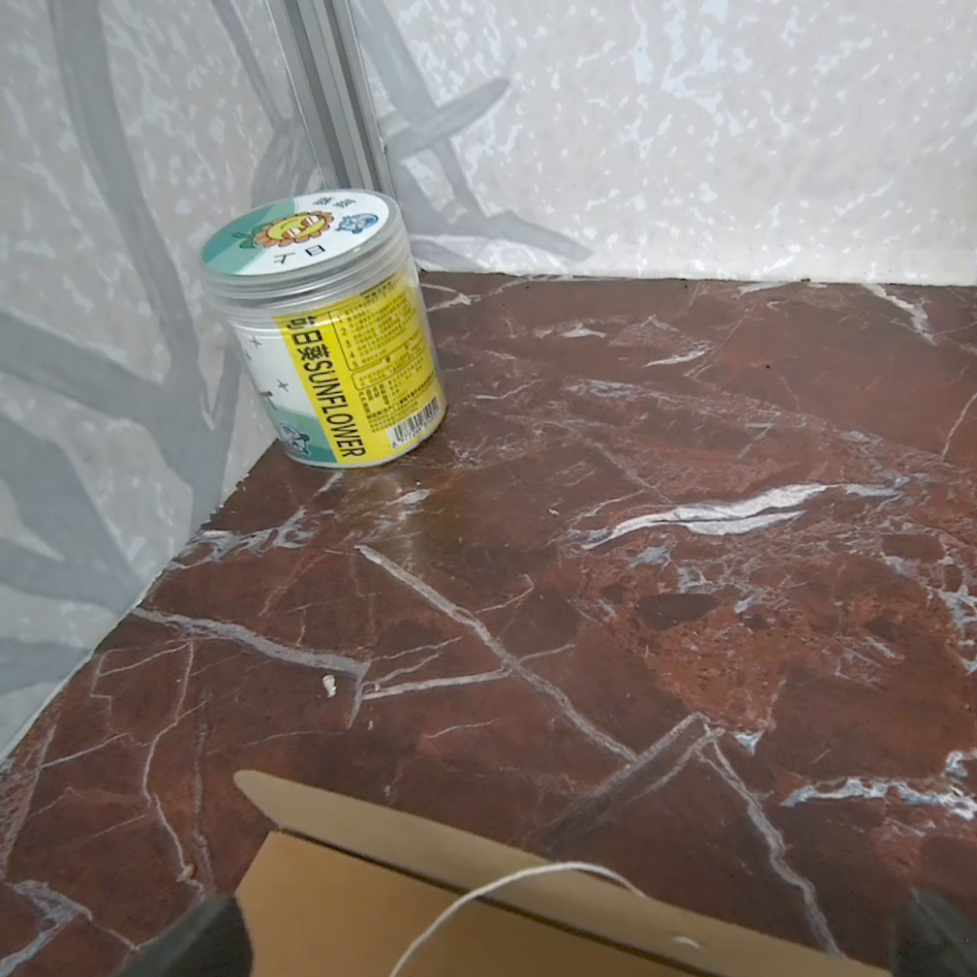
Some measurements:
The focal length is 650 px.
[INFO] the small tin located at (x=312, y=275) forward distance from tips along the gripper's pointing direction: 0.196 m
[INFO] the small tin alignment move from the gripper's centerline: 0.092 m to the left and 0.067 m up
